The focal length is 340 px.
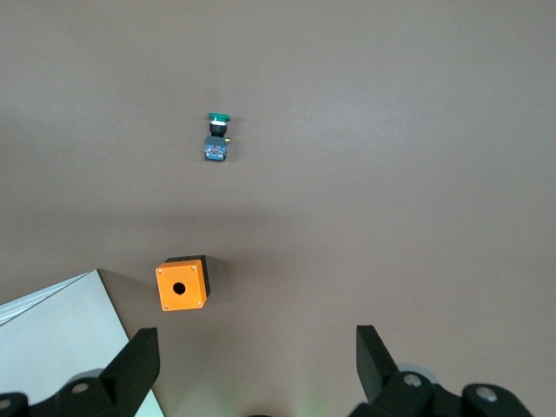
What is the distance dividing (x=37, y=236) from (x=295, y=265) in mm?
489

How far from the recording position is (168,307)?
57.7 cm

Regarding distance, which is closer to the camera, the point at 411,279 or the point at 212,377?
the point at 411,279

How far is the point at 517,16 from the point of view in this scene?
54.7 centimetres

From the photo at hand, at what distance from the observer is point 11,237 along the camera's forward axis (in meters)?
0.630

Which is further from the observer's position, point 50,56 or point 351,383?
point 351,383

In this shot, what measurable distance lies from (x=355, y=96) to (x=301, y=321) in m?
0.421

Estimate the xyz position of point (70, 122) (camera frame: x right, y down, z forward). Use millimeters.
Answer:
(-374, -157, 595)

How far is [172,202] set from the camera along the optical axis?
24.11 inches

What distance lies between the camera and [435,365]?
2.119 feet

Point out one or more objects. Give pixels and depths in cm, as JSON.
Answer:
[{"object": "cabinet", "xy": [62, 339], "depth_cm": 48.7}, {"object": "orange box", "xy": [182, 283], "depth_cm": 57.8}]

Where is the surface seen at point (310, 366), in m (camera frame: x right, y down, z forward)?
(0.059, 0.306, 0.654)

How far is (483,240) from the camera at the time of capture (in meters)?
0.605

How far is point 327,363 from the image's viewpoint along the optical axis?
65.3 cm

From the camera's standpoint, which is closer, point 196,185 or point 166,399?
point 196,185

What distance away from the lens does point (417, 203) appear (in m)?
0.599

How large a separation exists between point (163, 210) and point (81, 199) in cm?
15.5

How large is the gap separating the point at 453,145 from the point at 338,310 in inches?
14.23
